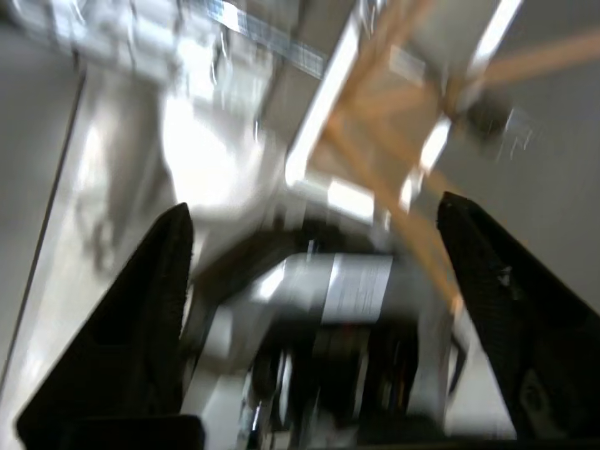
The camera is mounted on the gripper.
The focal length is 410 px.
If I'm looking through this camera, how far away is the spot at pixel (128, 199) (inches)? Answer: 32 inches
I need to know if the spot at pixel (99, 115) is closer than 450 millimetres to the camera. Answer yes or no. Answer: No
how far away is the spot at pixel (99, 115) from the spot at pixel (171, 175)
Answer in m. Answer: 0.17 metres
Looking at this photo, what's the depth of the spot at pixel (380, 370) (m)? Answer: 0.72 metres
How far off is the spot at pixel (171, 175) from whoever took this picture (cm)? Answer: 81 centimetres
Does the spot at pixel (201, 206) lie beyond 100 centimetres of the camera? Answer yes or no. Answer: No
